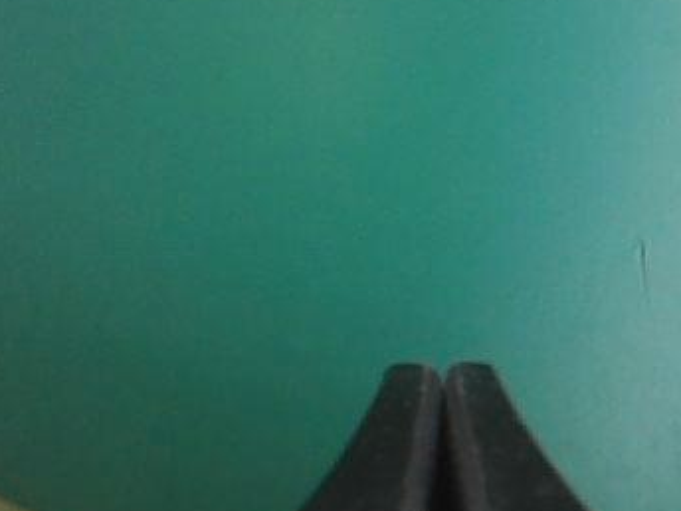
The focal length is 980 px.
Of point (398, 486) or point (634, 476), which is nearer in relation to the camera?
point (398, 486)

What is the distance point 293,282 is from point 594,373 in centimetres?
11.6

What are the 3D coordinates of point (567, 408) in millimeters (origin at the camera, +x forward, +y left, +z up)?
(304, -70, -48)

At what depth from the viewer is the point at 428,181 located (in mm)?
348

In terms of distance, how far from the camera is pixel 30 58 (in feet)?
1.463

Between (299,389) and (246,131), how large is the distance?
0.106 metres

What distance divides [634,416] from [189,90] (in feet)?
0.731

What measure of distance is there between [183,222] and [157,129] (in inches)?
1.78

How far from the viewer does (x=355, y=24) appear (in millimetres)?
381

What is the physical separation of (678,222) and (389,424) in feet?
0.738

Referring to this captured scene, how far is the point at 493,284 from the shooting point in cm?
32.6

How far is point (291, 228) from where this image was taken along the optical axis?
369 millimetres

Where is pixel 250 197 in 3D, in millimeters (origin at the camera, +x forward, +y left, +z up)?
(381, 35, 23)

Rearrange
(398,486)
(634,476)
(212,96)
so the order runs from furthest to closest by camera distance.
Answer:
1. (212,96)
2. (634,476)
3. (398,486)

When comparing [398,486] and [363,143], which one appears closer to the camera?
[398,486]

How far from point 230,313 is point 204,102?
0.092m

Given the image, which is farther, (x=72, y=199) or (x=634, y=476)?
(x=72, y=199)

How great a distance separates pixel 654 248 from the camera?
0.302 metres

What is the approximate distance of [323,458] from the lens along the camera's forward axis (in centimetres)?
33.9

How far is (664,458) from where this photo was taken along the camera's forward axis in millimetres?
286

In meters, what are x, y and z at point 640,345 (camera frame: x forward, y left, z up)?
(0.297, -0.092, -0.028)

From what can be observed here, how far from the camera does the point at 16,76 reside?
17.56 inches

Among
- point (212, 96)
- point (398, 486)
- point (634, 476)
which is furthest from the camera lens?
point (212, 96)
